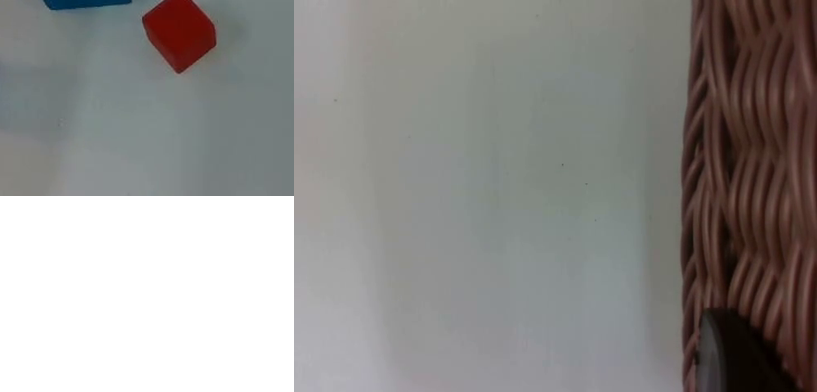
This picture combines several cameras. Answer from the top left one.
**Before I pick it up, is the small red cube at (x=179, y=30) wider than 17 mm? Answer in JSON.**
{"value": true}

